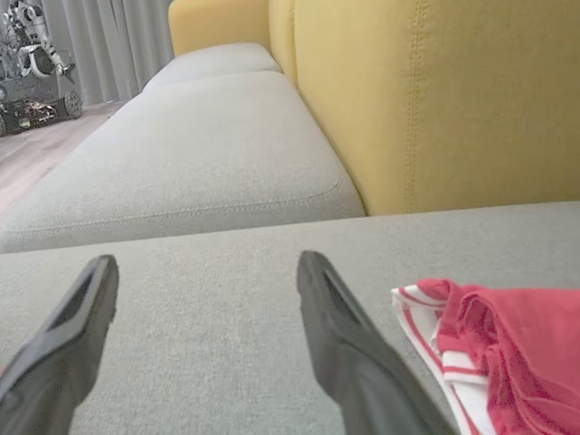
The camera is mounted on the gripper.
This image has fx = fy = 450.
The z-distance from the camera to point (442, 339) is 25.6 cm.
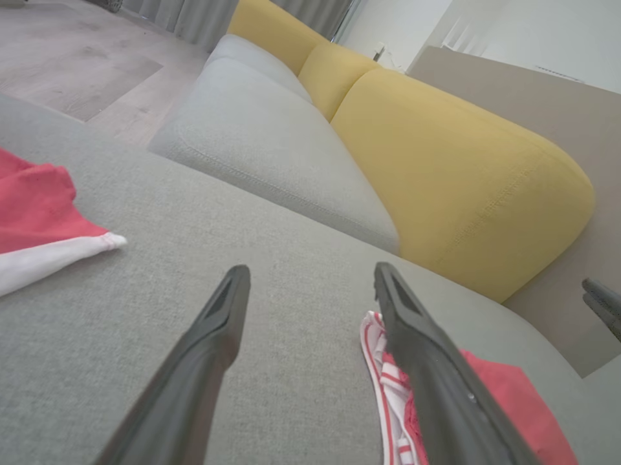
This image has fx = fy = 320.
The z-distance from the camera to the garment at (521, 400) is 27.2 cm.
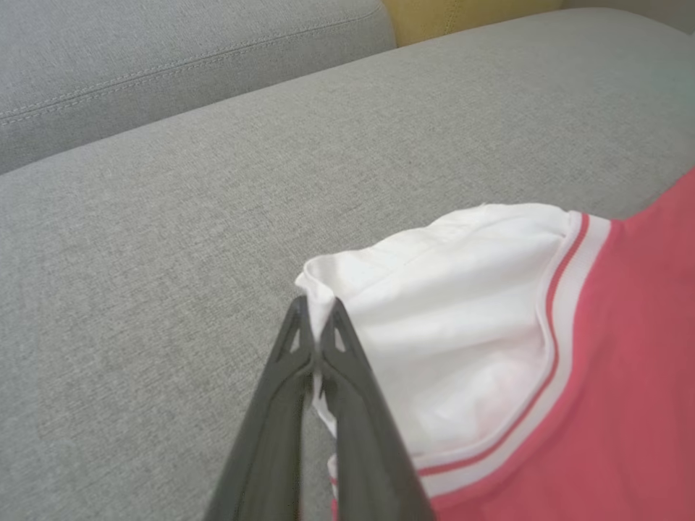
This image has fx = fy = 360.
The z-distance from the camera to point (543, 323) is 14.1 cm.
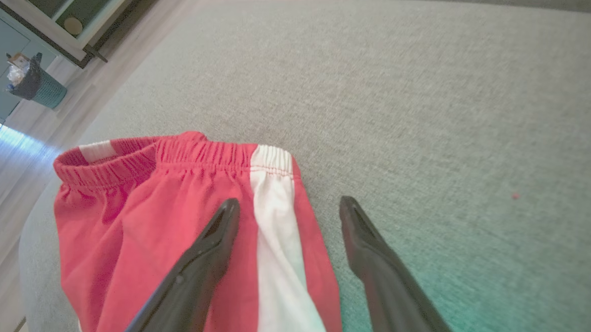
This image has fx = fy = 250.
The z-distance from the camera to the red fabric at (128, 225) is 11.6 cm.
